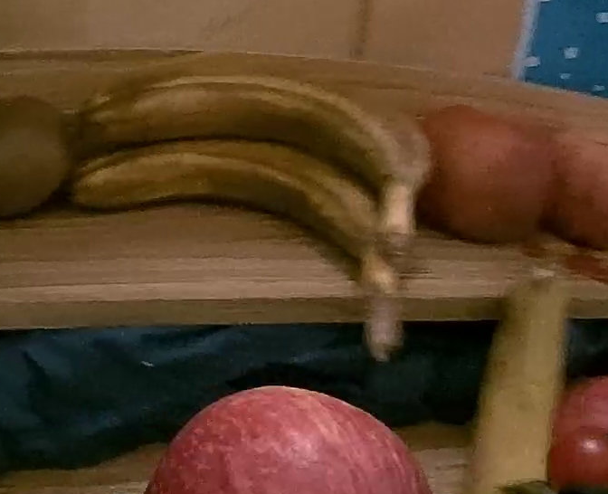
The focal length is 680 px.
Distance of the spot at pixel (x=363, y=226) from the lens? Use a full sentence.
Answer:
The spot at pixel (x=363, y=226) has a depth from the camera of 264mm.
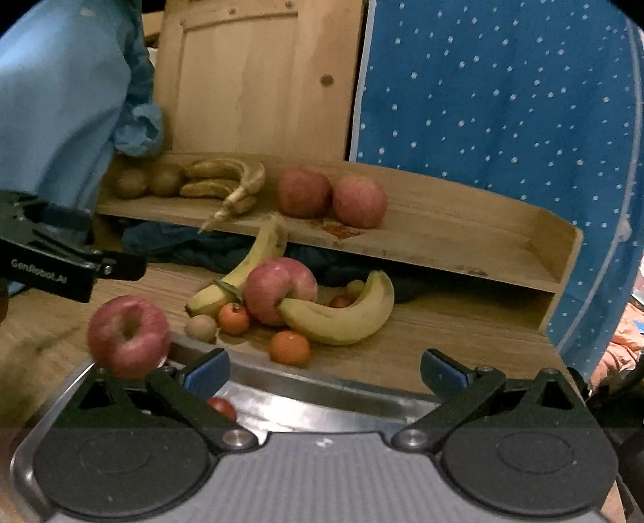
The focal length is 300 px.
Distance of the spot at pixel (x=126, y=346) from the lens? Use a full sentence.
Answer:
The spot at pixel (x=126, y=346) has a depth from the camera of 165mm.
